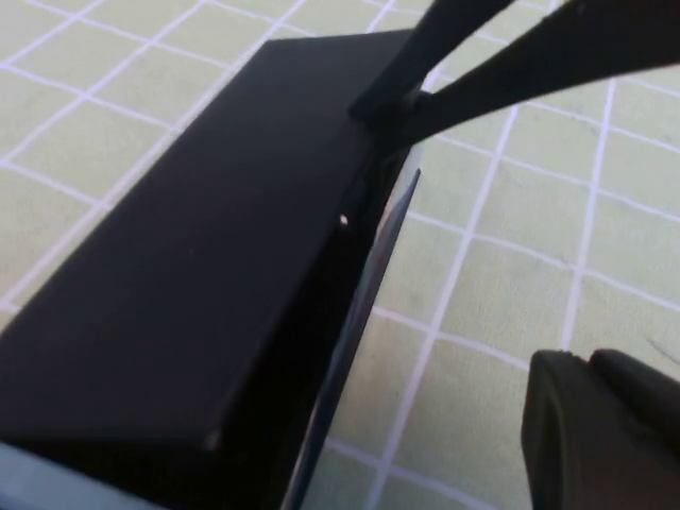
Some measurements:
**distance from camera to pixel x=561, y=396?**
8.9 centimeters

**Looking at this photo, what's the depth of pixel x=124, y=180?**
22.3 centimeters

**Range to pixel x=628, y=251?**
22.5 centimeters

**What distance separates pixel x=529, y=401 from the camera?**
11.0 centimeters

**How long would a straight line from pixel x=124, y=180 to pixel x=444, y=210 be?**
11.3 centimeters

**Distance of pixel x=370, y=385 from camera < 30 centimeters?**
yes

